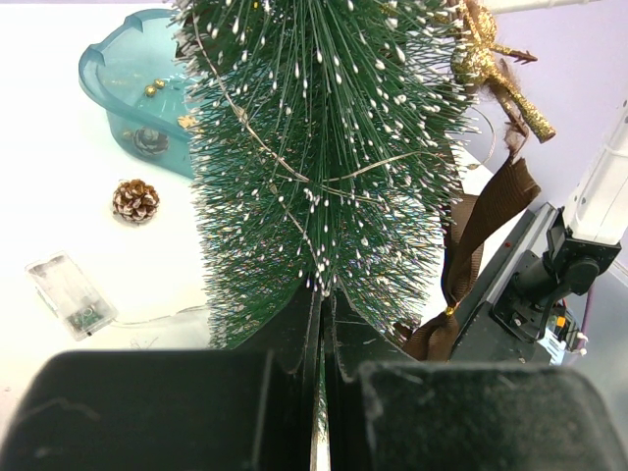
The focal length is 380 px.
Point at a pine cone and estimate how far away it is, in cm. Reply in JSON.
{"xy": [135, 198], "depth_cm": 37.8}
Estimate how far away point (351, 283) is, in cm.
13.7
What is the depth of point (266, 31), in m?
0.100
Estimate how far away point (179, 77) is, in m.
0.564
